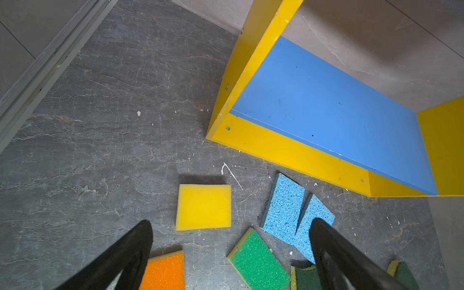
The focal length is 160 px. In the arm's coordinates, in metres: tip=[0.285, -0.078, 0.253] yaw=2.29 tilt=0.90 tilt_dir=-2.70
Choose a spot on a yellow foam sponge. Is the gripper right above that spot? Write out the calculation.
Yellow foam sponge: at (205, 202)
Spot straight below the gripper: (189, 217)
Gap right in the image ≈ 0.027 m
Gap up in the image ≈ 0.022 m
Image right, in the arm's axes = (cos(yaw), sin(yaw)) = (cos(2.29), sin(2.29)) = (-0.659, 0.752)
Image up, in the arm's axes = (-sin(yaw), cos(yaw)) = (-0.752, -0.659)
Move = gap right × image right + gap up × image up = 0.027 × (-0.659, 0.752) + 0.022 × (-0.752, -0.659) = (-0.034, 0.006) m
Target = tip + move = (0.285, -0.078) + (-0.034, 0.006) = (0.251, -0.072) m
Length of the move = √((-0.034)² + 0.006²) = 0.035 m
Lined up (within 0.02 m)? 0.035 ≥ 0.02, so no
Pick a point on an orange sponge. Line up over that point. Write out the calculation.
Orange sponge: at (163, 276)
Spot straight below the gripper: (189, 217)
Gap right in the image ≈ -0.032 m
Gap up in the image ≈ -0.079 m
Image right, in the arm's axes = (cos(yaw), sin(yaw)) = (cos(2.29), sin(2.29)) = (-0.659, 0.752)
Image up, in the arm's axes = (-sin(yaw), cos(yaw)) = (-0.752, -0.659)
Move = gap right × image right + gap up × image up = -0.032 × (-0.659, 0.752) + (-0.079) × (-0.752, -0.659) = (0.080, 0.028) m
Target = tip + move = (0.285, -0.078) + (0.080, 0.028) = (0.365, -0.050) m
Length of the move = √(0.080² + 0.028²) = 0.085 m
Lined up before the move (within 0.02 m)? 0.085 ≥ 0.02, so no
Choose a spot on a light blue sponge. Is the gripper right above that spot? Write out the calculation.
Light blue sponge: at (279, 222)
Spot straight below the gripper: (189, 217)
Gap right in the image ≈ 0.192 m
Gap up in the image ≈ -0.015 m
Image right, in the arm's axes = (cos(yaw), sin(yaw)) = (cos(2.29), sin(2.29)) = (-0.659, 0.752)
Image up, in the arm's axes = (-sin(yaw), cos(yaw)) = (-0.752, -0.659)
Move = gap right × image right + gap up × image up = 0.192 × (-0.659, 0.752) + (-0.015) × (-0.752, -0.659) = (-0.115, 0.154) m
Target = tip + move = (0.285, -0.078) + (-0.115, 0.154) = (0.170, 0.076) m
Length of the move = √((-0.115)² + 0.154²) = 0.192 m
Lined up (within 0.02 m)? 0.192 ≥ 0.02, so no
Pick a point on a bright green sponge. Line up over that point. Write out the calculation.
Bright green sponge: at (260, 269)
Spot straight below the gripper: (189, 217)
Gap right in the image ≈ 0.138 m
Gap up in the image ≈ -0.086 m
Image right, in the arm's axes = (cos(yaw), sin(yaw)) = (cos(2.29), sin(2.29)) = (-0.659, 0.752)
Image up, in the arm's axes = (-sin(yaw), cos(yaw)) = (-0.752, -0.659)
Move = gap right × image right + gap up × image up = 0.138 × (-0.659, 0.752) + (-0.086) × (-0.752, -0.659) = (-0.026, 0.160) m
Target = tip + move = (0.285, -0.078) + (-0.026, 0.160) = (0.259, 0.082) m
Length of the move = √((-0.026)² + 0.160²) = 0.162 m
Lined up before the move (within 0.02 m)? 0.162 ≥ 0.02, so no
